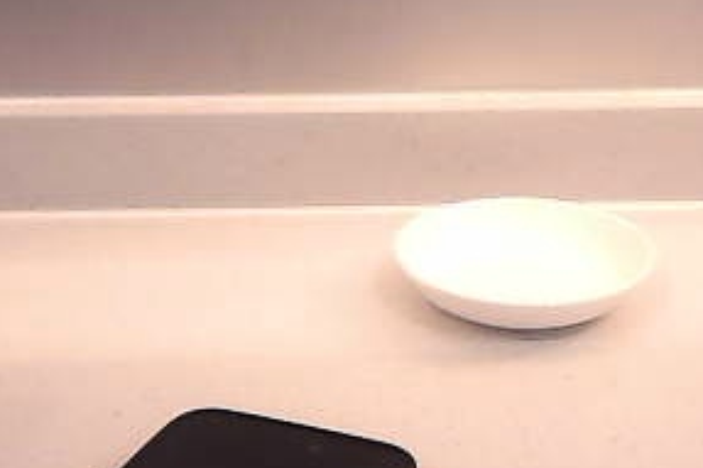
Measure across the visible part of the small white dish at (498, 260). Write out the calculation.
Real size ≈ 9.9 cm
Opposite edges: (394, 255), (648, 271)
Size in pixels = √((648 - 394)² + (271 - 255)²) = 255 px
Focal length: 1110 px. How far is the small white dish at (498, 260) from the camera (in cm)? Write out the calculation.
Depth = focal length × real size / size in pixels = 1110 × 9.9 / 255 = 43.1 cm
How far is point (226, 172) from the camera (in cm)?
52.2
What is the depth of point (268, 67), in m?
0.521
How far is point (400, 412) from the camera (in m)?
0.366
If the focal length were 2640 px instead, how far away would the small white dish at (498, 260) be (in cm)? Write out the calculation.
Depth = focal length × real size / size in pixels = 2640 × 9.9 / 255 = 102.5 cm
